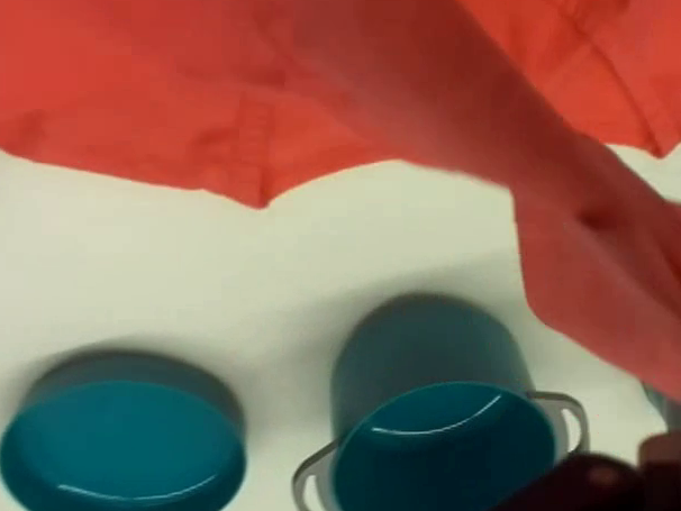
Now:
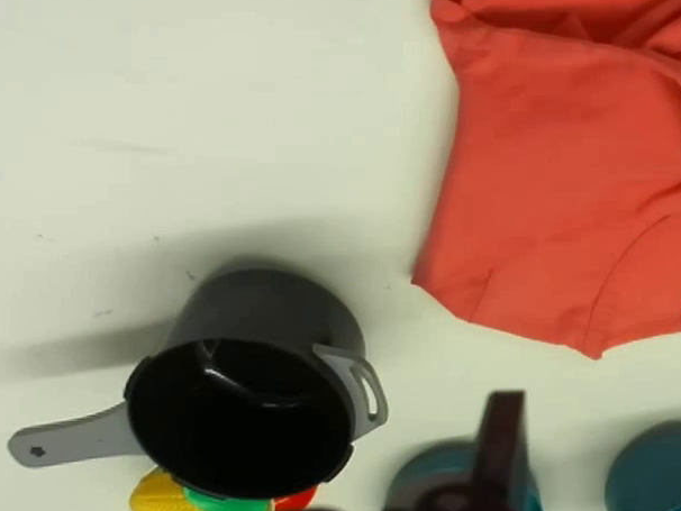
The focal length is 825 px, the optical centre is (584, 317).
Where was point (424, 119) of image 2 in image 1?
out of view
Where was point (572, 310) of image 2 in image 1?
[205, 135]
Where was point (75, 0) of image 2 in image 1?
out of view
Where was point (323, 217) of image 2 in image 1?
out of view
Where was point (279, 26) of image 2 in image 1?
out of view
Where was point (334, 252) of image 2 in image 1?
out of view
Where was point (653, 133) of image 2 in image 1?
out of view
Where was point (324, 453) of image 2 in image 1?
out of view
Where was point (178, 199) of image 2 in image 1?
out of view
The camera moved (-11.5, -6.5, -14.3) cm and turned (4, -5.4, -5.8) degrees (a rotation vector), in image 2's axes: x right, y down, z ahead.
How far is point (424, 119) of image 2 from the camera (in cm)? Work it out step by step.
In image 1: out of view, so can't triangulate
Estimated depth ≈ 44.8 cm
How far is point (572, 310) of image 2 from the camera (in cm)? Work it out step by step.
In image 1: (205, 135)
Lens distortion: small
Corrected for the turn = (205, 135) rotated by (-4, 5.4, 5.8) degrees = (316, 168)
Shift in x = 316 - 572 = -256 px
Pixels from centre = 316 - 584 = -268 px
Depth = (focal length * move right - pixels from centre * move ahead) / shift = (825 * (-11.5) - (-268) * (-14.3)) / (-256) = (-9487.5 - 3832.4) / (-256) = -13319.9 / (-256) = 52.0 cm
